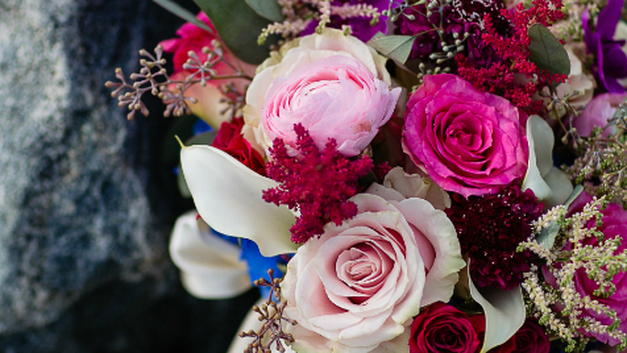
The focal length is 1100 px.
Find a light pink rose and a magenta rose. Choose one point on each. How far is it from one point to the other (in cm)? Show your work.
Light pink rose: pixel (370, 275), depth ≈ 42.2 cm
Magenta rose: pixel (626, 283), depth ≈ 44.1 cm
Offset in the image plane ≈ 10.3 cm
Depth offset = 44.1 - 42.2 = 1.9 cm
Straight-line distance = √(offset in the image plane² + depth offset²) = √(10.3² + 1.9²) = 10.5 cm
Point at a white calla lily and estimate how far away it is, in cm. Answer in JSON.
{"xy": [236, 199], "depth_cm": 44.3}
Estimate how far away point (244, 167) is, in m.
0.441
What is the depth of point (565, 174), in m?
0.463
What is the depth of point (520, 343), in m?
0.446
